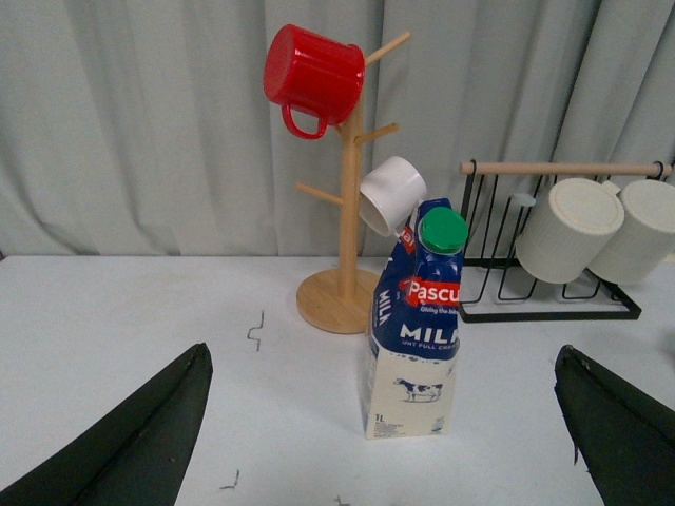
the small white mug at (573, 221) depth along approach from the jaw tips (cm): 30.2
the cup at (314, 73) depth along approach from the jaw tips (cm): 30.6
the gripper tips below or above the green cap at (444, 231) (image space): below
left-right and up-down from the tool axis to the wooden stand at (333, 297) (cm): 1.3 left and 23.5 down
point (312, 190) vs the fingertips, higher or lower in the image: higher
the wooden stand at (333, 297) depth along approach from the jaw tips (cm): 35.5
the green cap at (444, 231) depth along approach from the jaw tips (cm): 16.6
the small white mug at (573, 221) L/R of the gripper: right
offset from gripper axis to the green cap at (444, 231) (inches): 2.4 right and 2.0 down
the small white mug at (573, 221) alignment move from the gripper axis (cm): 22.6 right and 10.6 down
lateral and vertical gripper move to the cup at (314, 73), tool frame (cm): 2.8 left and 2.9 up
